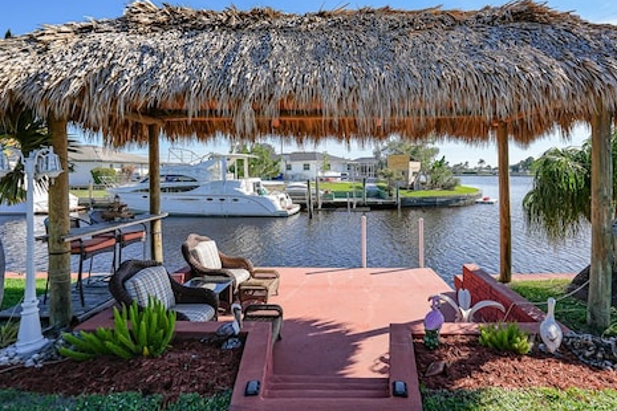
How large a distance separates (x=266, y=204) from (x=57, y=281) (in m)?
17.9

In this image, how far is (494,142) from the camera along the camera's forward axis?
20.1ft

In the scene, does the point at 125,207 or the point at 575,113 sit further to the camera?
the point at 125,207

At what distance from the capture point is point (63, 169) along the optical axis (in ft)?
13.4

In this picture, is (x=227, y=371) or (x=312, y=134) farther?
(x=312, y=134)

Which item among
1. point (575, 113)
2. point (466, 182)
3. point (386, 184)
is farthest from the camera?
point (466, 182)

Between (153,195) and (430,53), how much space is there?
473 centimetres

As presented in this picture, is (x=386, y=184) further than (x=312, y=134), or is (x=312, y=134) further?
(x=386, y=184)

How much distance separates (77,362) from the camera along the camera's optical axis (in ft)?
11.5

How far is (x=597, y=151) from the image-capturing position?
12.1ft

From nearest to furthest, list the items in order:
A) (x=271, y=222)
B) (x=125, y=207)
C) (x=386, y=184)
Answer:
1. (x=125, y=207)
2. (x=271, y=222)
3. (x=386, y=184)

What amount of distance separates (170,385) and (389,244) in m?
12.8

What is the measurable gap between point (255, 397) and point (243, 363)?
335 millimetres

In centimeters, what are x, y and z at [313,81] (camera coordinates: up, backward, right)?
(129, -374, 6)

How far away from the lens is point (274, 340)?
13.1ft

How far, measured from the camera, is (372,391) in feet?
10.1

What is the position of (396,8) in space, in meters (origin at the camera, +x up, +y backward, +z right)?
(2.68, -4.73, 1.19)

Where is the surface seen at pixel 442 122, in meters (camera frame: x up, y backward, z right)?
(1.35, -5.71, 2.18)

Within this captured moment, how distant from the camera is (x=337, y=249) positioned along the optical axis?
14.4 metres

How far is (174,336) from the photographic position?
3666mm

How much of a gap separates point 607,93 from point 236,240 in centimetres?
1497

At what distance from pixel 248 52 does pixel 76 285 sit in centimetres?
482

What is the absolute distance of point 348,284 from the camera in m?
6.29
